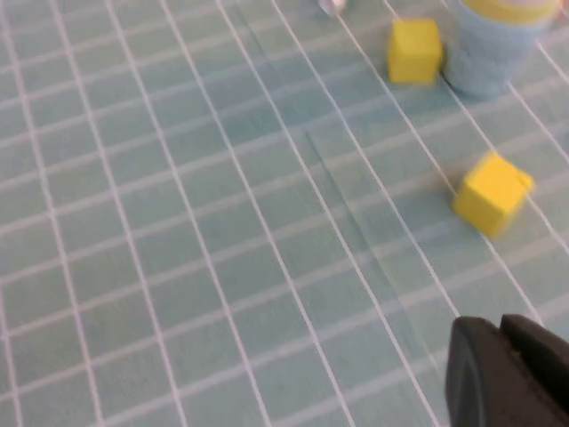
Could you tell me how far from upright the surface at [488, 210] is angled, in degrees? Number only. 1
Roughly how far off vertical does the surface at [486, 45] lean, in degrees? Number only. 8
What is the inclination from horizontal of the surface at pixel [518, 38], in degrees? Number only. 86
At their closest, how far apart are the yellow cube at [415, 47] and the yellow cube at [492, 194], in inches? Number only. 3.9
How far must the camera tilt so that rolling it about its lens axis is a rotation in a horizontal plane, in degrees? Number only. 29
